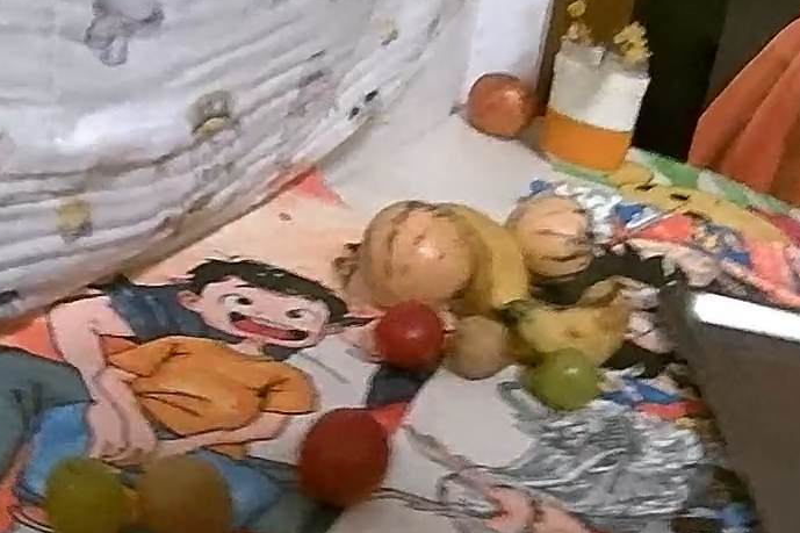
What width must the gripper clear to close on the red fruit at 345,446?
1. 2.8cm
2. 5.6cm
1
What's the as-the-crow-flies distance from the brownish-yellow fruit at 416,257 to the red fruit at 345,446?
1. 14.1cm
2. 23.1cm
1
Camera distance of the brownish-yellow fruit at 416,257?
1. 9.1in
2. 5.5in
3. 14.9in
3
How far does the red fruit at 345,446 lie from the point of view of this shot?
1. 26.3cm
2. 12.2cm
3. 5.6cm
1
